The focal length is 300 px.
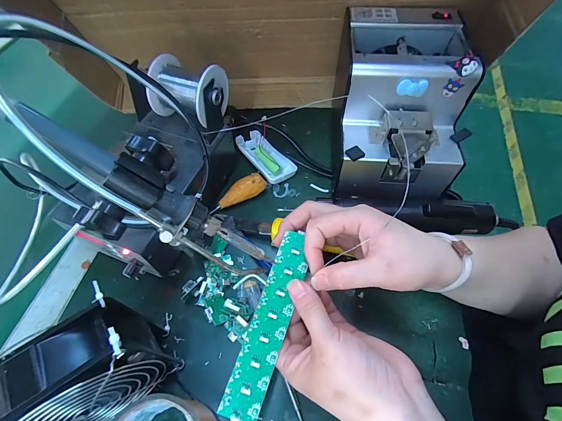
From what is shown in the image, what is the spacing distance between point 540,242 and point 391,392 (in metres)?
0.256

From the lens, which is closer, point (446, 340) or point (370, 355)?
point (370, 355)

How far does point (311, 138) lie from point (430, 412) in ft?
1.124

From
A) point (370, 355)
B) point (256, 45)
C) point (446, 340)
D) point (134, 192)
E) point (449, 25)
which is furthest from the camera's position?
point (256, 45)

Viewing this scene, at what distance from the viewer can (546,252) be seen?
0.309m

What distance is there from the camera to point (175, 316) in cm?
31.3

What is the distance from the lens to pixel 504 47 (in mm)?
349

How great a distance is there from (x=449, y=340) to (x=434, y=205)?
0.139 meters

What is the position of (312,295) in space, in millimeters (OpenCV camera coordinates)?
(26, 71, 251)

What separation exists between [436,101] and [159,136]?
30.7cm

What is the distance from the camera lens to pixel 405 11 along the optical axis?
0.343 metres

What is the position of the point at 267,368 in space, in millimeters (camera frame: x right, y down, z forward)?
(-11, 128, 243)

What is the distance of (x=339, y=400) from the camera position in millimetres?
205

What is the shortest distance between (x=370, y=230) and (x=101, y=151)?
0.656 ft

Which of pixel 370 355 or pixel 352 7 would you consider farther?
pixel 352 7

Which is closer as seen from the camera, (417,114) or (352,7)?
(417,114)

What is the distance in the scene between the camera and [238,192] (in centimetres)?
36.8

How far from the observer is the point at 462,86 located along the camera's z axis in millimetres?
294

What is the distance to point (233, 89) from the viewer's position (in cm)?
46.9

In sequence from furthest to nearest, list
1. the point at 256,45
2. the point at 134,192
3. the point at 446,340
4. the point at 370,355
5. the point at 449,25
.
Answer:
the point at 256,45
the point at 449,25
the point at 446,340
the point at 370,355
the point at 134,192

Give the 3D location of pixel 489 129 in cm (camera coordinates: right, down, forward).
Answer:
(105.5, -40.8, 151.7)

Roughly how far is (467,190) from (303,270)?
131.8 centimetres

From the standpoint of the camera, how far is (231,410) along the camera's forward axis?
0.230 metres
